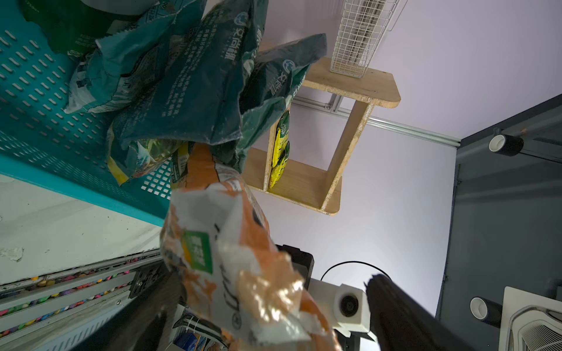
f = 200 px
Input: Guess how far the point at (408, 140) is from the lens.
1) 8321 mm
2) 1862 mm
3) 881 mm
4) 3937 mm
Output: 3) 881 mm
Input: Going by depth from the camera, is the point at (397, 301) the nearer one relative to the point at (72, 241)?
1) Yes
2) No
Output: 1) Yes
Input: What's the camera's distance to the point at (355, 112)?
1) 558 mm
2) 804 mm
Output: 1) 558 mm
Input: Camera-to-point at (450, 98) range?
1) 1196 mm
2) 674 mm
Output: 2) 674 mm
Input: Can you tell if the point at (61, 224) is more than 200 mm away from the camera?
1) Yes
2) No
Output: 1) Yes
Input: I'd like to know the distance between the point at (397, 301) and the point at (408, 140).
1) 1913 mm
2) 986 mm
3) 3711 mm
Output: 2) 986 mm
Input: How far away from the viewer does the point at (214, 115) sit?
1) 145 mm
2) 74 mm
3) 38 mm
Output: 1) 145 mm
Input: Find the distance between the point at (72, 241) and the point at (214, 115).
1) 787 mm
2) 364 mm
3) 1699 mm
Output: 2) 364 mm
